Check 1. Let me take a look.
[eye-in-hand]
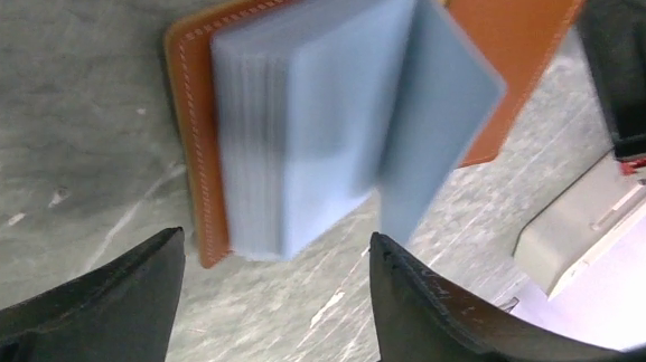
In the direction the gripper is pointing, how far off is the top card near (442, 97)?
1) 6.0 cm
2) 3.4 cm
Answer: 2) 3.4 cm
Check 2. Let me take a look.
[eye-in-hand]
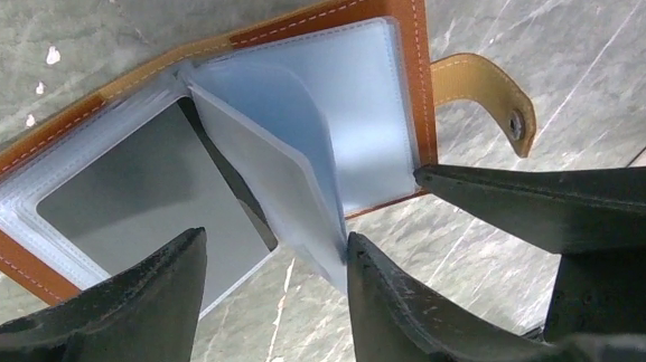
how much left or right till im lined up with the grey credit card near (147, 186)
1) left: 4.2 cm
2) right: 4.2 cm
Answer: 1) left: 4.2 cm
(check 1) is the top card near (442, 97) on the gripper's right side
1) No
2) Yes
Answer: 2) Yes
